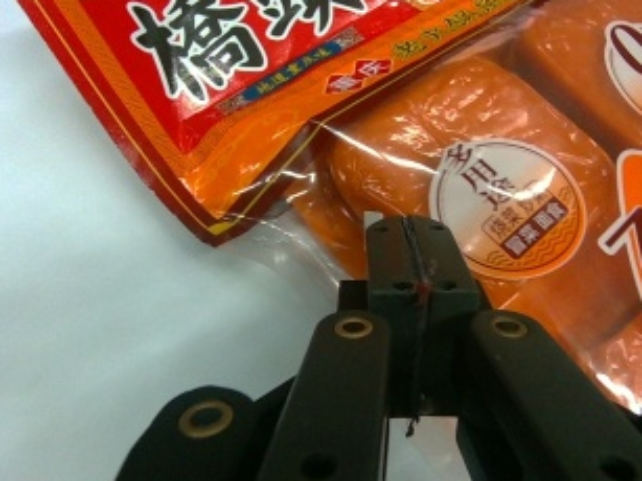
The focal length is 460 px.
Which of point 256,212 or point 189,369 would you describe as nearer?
point 256,212

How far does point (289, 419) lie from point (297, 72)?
105 millimetres

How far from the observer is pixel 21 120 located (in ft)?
0.56

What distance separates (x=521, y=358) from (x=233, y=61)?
0.11 meters

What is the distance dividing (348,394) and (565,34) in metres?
0.13

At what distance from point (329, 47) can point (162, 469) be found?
0.358 ft

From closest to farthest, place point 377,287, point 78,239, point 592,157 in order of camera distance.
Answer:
point 377,287 < point 592,157 < point 78,239

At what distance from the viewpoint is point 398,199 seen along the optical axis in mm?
107

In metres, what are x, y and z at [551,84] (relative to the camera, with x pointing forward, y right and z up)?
(0.125, 0.066, 0.045)

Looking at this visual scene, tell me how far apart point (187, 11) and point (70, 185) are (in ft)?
0.23

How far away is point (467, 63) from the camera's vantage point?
0.13m

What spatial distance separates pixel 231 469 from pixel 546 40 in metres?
0.14

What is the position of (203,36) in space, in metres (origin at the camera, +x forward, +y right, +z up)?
(0.140, -0.035, 0.061)

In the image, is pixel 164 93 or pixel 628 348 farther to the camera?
pixel 164 93

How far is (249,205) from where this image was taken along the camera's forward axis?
0.11 m

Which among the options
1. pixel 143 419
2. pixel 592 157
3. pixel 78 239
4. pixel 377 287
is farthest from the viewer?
pixel 78 239

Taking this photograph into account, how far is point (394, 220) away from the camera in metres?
0.10

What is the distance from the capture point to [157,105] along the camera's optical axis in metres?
0.14

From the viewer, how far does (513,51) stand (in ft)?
0.43

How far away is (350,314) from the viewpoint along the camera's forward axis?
2.92 inches

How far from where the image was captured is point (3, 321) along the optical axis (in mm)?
145

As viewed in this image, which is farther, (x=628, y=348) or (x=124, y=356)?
(x=124, y=356)

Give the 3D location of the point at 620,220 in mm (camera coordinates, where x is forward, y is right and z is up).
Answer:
(103, 72, 5)
